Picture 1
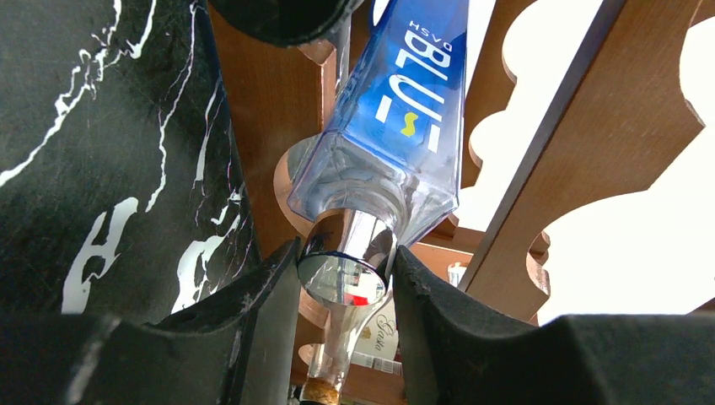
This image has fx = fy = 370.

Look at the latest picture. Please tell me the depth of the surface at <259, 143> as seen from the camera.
15.5 cm.
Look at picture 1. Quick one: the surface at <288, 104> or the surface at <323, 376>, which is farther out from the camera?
The surface at <323, 376>.
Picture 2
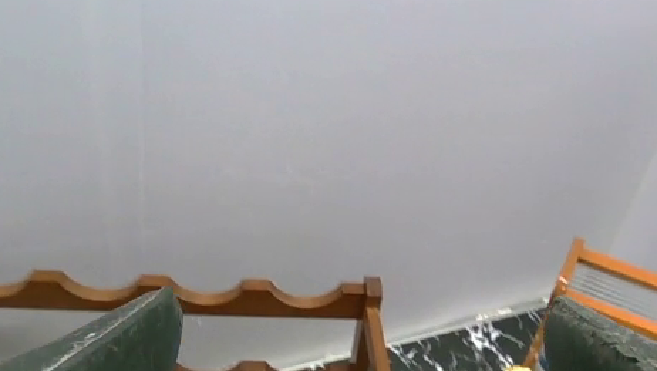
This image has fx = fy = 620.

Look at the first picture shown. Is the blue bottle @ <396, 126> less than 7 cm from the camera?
No.
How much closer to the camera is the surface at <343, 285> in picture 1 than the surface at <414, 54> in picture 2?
57.8 cm.
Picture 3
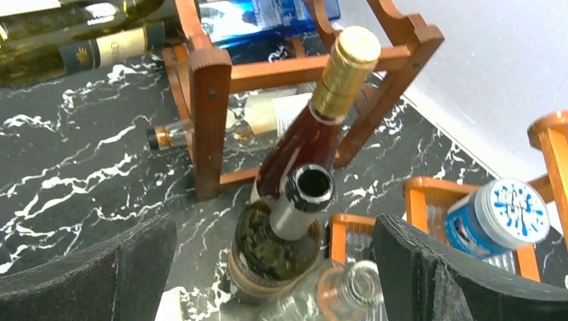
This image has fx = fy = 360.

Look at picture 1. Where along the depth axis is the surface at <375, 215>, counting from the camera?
13.8 cm.
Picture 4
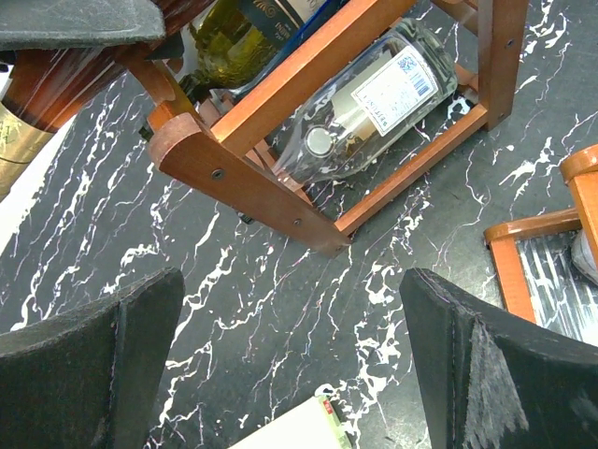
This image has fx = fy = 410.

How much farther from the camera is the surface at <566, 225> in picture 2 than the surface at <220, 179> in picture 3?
53.1 cm.
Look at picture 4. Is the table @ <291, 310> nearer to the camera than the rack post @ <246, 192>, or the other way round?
The rack post.
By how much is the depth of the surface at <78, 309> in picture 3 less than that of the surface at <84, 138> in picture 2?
53.3 cm.
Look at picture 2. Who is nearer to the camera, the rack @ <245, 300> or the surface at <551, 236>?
The rack @ <245, 300>.
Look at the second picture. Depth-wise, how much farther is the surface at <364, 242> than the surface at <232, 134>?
15.2 cm.
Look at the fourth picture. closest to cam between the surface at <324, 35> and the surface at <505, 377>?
The surface at <505, 377>.
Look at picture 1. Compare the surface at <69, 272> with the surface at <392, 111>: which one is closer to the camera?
The surface at <69, 272>.
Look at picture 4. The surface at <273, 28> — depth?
33.4 cm.
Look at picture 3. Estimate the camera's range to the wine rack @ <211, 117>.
32.1 cm.
